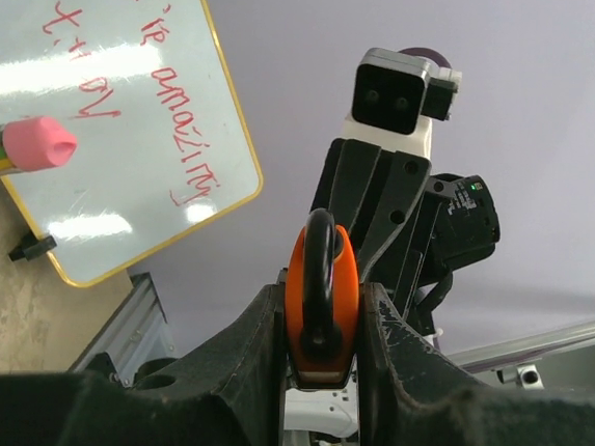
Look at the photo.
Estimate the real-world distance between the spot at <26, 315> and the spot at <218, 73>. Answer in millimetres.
Roughly 351 mm
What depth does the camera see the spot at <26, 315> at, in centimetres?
Roughly 50.1 cm
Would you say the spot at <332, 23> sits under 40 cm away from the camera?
No
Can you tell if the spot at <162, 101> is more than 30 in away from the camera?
No
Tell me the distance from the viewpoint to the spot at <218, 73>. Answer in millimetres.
Roughly 584 mm
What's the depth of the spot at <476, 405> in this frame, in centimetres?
Roughly 3.2 cm
